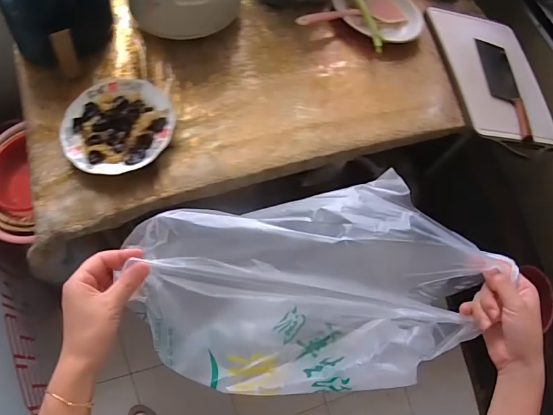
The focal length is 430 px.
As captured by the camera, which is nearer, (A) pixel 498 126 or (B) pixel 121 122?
(B) pixel 121 122

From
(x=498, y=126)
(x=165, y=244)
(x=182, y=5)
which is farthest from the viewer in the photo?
(x=498, y=126)

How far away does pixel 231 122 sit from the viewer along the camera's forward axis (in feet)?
2.553

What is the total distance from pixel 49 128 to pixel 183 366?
544mm

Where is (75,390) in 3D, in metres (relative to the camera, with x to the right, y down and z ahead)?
(-0.191, 0.169, 0.346)

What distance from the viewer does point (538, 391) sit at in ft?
1.168

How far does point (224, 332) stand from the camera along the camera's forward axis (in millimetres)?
457

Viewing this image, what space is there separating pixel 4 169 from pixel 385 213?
3.050 feet

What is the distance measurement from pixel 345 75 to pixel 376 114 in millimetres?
113

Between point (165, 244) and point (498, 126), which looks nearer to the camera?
point (165, 244)

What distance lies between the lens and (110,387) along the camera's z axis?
1.240 metres

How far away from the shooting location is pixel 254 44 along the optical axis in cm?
87.8

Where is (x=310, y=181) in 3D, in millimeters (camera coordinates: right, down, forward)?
(86, -66, 1078)

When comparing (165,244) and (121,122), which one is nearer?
(165,244)

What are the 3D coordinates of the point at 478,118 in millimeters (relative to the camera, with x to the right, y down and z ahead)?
(448, -212, 865)

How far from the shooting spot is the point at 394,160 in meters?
1.412

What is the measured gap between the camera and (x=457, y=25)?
0.985 meters

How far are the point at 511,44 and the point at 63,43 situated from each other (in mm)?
1096

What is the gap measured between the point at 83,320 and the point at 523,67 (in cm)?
116.1

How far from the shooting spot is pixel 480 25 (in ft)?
3.300

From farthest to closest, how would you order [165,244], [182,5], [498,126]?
[498,126] → [182,5] → [165,244]

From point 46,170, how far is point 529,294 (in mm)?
757

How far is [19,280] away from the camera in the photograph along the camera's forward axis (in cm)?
97.3
